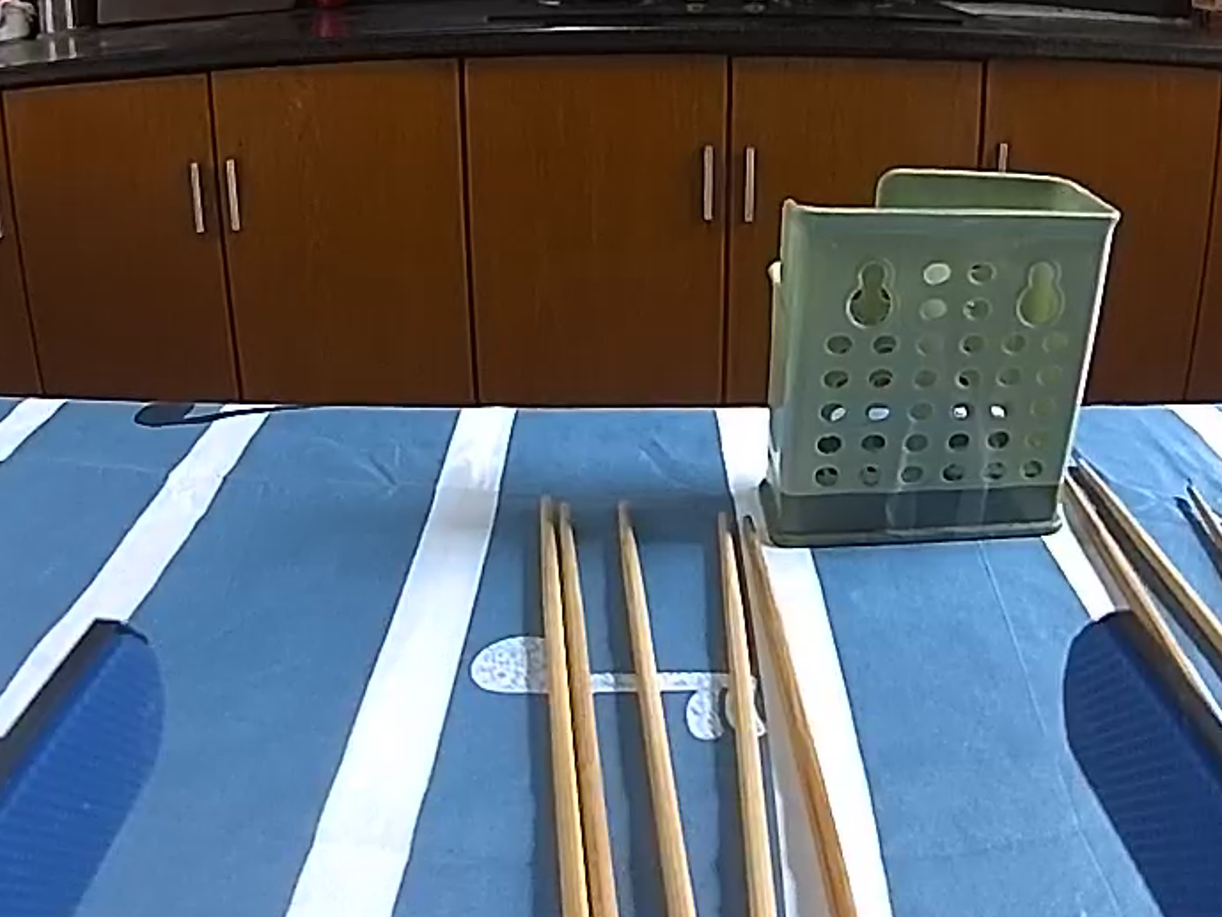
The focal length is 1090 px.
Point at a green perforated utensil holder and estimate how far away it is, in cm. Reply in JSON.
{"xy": [939, 366], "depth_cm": 41.4}
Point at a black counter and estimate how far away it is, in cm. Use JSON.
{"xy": [625, 25], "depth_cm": 150.9}
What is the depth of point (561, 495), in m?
0.480
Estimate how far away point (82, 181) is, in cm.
154.4
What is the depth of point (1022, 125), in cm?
152.3
